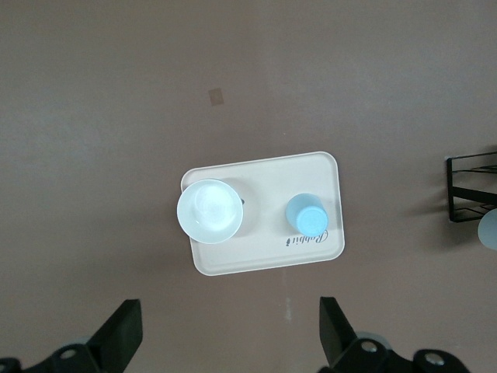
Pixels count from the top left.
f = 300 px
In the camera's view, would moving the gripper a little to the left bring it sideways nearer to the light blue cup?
no
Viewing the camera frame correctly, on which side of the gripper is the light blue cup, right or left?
right
